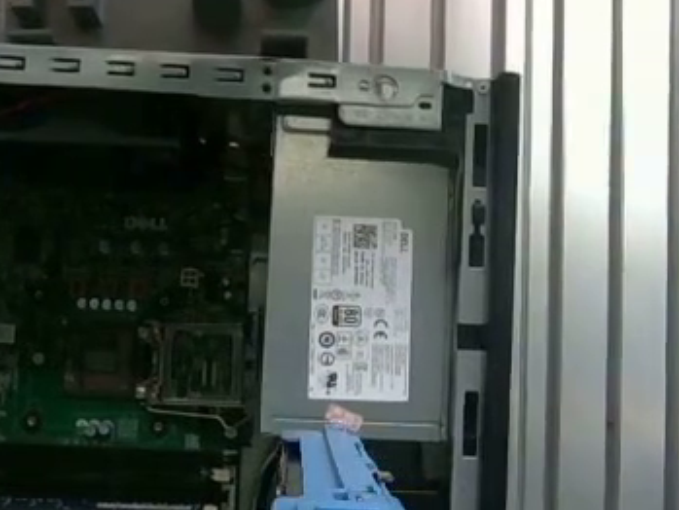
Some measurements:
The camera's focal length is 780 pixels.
Of the spot at pixel <537, 84> and the spot at pixel <372, 335>, which has the smaller depth?
Going with the spot at pixel <372, 335>.
Does the camera see the spot at pixel <111, 250> from a shorter distance than the spot at pixel <452, 495>? Answer yes or no.
No.
How far away from the viewer does the spot at pixel <617, 4> sit?
Estimated at 53.8cm.
Give the depth of the spot at pixel <253, 106> relative to the camera.
Maybe 33.1cm.
Distance of the spot at pixel <220, 359> from the lens?
About 44.5cm.
